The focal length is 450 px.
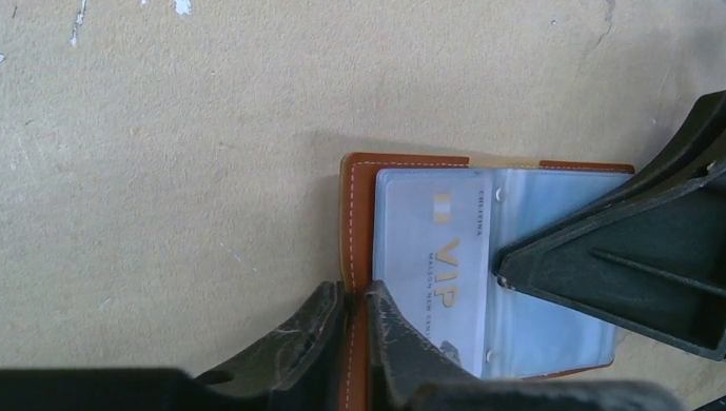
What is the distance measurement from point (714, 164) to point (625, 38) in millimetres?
89

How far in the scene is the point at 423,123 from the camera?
0.181 m

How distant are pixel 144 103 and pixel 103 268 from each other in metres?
0.054

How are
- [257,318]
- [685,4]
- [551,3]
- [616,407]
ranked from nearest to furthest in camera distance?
[616,407]
[257,318]
[551,3]
[685,4]

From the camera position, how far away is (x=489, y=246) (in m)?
0.181

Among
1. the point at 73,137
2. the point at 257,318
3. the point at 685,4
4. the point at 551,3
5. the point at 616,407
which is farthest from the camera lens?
the point at 685,4

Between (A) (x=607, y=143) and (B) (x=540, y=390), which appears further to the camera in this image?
(A) (x=607, y=143)

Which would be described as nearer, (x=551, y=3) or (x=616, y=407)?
(x=616, y=407)

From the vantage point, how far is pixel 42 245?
0.140 meters

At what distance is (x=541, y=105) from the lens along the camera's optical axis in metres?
0.201

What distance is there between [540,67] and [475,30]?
0.036m

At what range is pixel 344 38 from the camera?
16.6 cm

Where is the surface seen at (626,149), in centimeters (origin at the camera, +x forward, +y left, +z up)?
(22.2, -13.2, 2.8)

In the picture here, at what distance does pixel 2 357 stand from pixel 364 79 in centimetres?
14.8

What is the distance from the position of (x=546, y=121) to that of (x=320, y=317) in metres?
0.149

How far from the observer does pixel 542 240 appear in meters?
0.176

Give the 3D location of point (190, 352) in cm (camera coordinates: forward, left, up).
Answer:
(15.8, 6.0, -5.1)

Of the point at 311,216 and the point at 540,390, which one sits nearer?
the point at 540,390

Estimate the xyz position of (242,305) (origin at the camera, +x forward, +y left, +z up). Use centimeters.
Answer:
(16.3, 4.3, -3.6)

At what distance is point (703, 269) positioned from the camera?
16.5 cm

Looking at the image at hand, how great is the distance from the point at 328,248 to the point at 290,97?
0.057 metres

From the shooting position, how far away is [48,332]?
14.3 centimetres

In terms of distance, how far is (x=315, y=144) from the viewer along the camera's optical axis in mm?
167
